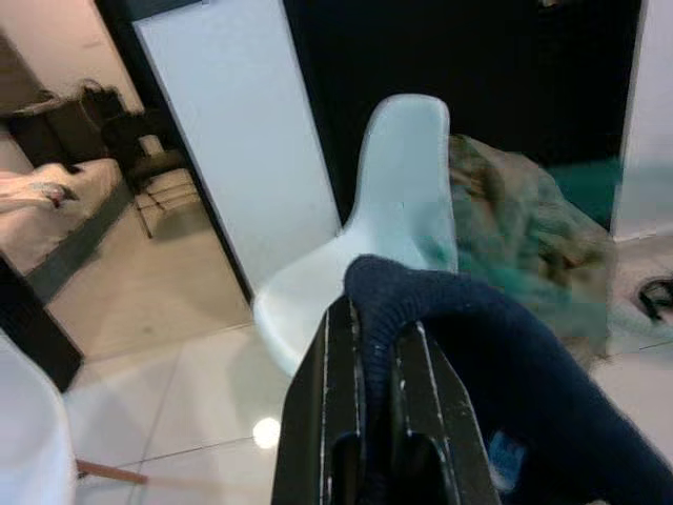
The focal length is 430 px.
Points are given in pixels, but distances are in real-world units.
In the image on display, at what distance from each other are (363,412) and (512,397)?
0.160ft

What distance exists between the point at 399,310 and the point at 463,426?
25mm

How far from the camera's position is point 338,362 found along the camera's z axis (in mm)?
78

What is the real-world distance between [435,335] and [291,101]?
1002 millimetres

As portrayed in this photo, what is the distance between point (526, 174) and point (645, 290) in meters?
0.51

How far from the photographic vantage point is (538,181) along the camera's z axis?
3.362 feet

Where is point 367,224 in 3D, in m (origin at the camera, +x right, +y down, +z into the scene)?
(0.069, -0.064, 1.025)

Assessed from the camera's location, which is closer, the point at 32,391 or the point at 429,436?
the point at 429,436

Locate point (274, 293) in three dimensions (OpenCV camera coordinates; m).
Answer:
(-0.147, 0.096, 0.982)

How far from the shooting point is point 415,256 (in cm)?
88.6

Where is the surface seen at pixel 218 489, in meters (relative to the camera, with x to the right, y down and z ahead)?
(-0.285, 0.565, 1.003)

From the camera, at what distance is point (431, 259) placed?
84.3 centimetres

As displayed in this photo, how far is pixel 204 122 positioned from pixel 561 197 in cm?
86.3

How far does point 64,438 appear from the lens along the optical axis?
742 millimetres

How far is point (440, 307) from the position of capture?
0.296ft

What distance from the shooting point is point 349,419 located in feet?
0.23

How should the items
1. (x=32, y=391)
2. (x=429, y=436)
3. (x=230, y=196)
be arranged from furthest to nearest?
1. (x=230, y=196)
2. (x=32, y=391)
3. (x=429, y=436)

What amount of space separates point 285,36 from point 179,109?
0.979 feet

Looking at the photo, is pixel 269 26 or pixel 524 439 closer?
pixel 524 439

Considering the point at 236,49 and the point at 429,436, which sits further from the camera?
the point at 236,49

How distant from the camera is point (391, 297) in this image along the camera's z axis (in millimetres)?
87

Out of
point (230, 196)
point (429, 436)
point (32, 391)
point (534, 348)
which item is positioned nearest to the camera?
point (429, 436)

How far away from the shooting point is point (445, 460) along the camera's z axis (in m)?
0.06
